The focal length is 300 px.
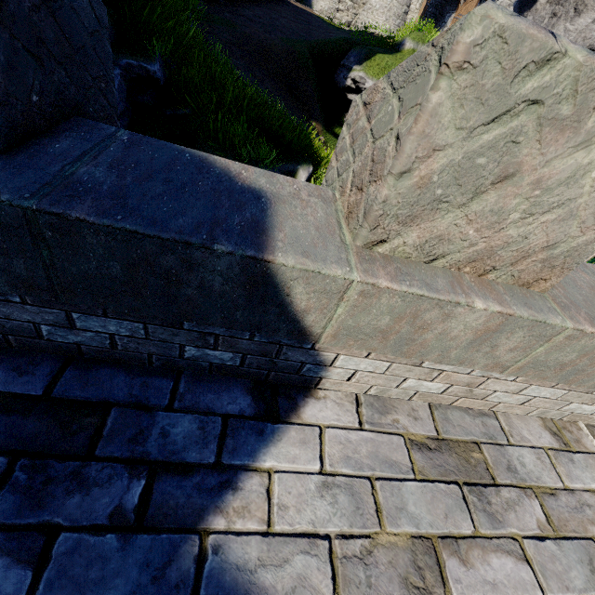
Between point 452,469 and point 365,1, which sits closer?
point 452,469

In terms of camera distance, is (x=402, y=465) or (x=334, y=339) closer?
(x=334, y=339)

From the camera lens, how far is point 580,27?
85.4 feet

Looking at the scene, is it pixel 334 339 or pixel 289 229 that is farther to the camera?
pixel 334 339

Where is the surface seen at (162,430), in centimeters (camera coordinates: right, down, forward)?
(-76, 75, 167)

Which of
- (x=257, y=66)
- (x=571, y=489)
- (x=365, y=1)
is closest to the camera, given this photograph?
(x=571, y=489)

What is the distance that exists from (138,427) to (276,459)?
794 mm

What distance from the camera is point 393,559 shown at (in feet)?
5.21

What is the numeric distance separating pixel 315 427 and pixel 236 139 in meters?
6.52

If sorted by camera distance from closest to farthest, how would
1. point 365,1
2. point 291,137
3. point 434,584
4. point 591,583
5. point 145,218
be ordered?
1. point 145,218
2. point 434,584
3. point 591,583
4. point 291,137
5. point 365,1

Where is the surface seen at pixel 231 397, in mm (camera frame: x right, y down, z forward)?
(-424, 647, 1927)

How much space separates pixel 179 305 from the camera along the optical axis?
59.2 inches

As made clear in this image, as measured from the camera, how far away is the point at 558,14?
27.3m

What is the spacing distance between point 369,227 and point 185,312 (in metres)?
1.05

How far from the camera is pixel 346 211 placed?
5.98 feet

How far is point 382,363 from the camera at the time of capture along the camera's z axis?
6.36ft

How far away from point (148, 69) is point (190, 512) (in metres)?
7.69

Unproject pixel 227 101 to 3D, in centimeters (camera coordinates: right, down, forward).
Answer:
(-164, -458, 696)

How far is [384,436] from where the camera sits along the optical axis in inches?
80.7

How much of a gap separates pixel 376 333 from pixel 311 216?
2.50 feet

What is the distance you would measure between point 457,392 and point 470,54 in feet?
6.81

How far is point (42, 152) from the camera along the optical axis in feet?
4.49

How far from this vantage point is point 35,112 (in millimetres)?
1404
